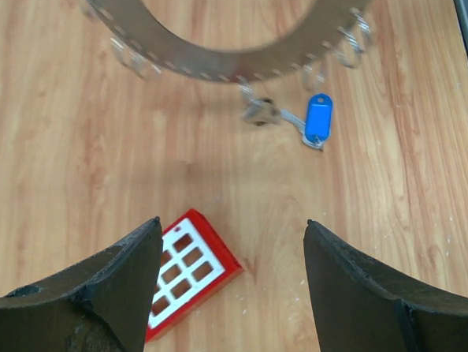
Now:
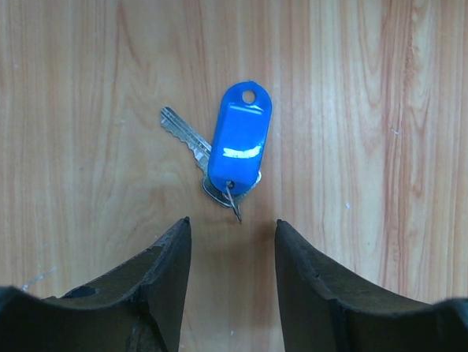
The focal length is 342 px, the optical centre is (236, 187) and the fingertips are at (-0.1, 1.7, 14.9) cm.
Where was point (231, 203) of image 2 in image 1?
[318, 146]
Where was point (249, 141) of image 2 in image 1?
[323, 118]
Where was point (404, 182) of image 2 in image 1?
[407, 128]
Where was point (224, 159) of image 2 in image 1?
[312, 127]
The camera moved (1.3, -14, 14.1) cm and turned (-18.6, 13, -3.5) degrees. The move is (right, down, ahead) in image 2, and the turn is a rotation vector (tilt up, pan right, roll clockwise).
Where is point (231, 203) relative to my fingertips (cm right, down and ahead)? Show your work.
In image 1: (318, 146)
Lens distortion: small
With the camera's turn undone = (318, 146) rotated by (18.6, -13, 3.5) degrees = (248, 30)
Shift in y = 30 - 203 = -173 px
Pixels from centre = 30 - 187 = -157 px
Depth = (focal length * move down - pixels from centre * move ahead) / shift = (342 * (-14) - (-157) * 14.1) / (-173) = (-4788 - (-2213.7)) / (-173) = -2574.3 / (-173) = 14.9 cm
Right of the camera = (x - centre x) * depth / focal length = (231 - 236) * 14.9 / 342 = -0.2 cm
Down from the camera = (y - centre y) * depth / focal length = (203 - 187) * 14.9 / 342 = 0.7 cm
From the fingertips = (right, down, depth) - fingertips = (-0.2, 0.7, 14.9) - (-0.1, 1.7, 14.9) = (-0.1, -1.0, 0.0) cm
Would closing now pinch that exact spot? maybe
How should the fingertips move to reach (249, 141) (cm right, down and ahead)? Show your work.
In image 1: (323, 118)
Lens distortion: small
With the camera's turn undone = (323, 118) rotated by (18.6, -13, 3.5) degrees = (257, -2)
Shift in y = -2 - 141 = -143 px
Pixels from centre = -2 - 187 = -189 px
Depth = (focal length * move down - pixels from centre * move ahead) / shift = (342 * (-14) - (-189) * 14.1) / (-143) = (-4788 - (-2664.9)) / (-143) = -2123.1 / (-143) = 14.8 cm
Right of the camera = (x - centre x) * depth / focal length = (249 - 236) * 14.8 / 342 = 0.6 cm
Down from the camera = (y - centre y) * depth / focal length = (141 - 187) * 14.8 / 342 = -2.0 cm
From the fingertips = (right, down, depth) - fingertips = (0.6, -2.0, 14.8) - (-0.1, 1.7, 14.9) = (0.7, -3.7, -0.1) cm
Would closing now pinch that exact spot? no
